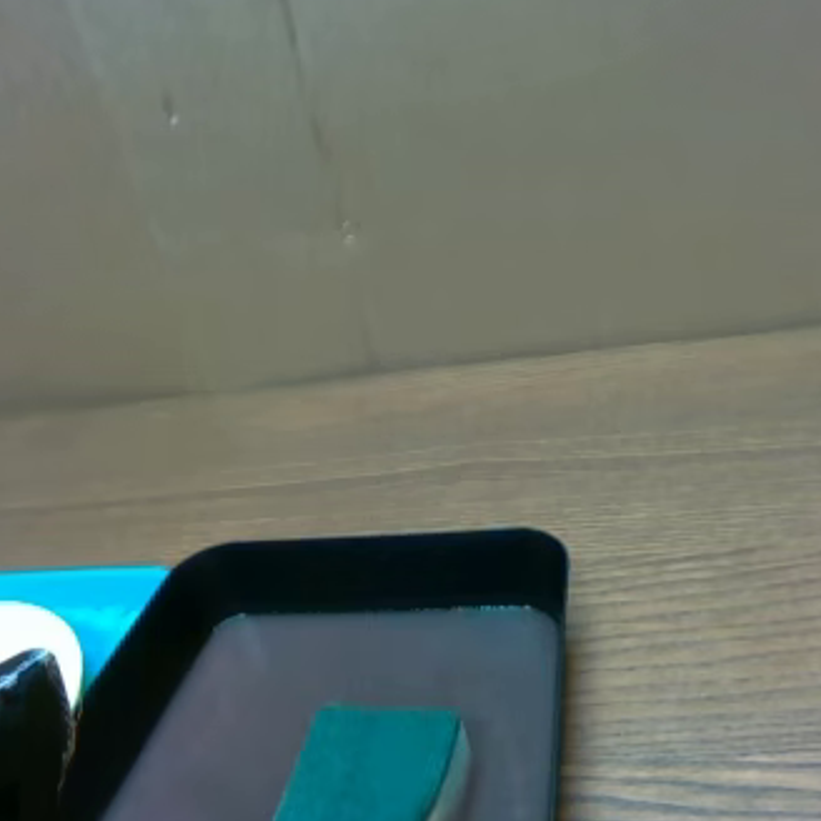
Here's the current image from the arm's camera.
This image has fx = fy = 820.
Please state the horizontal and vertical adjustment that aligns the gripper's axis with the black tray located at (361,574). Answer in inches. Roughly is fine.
It's 2 in left and 6 in down.
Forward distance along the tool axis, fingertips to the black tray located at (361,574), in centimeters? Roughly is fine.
Approx. 24 cm.
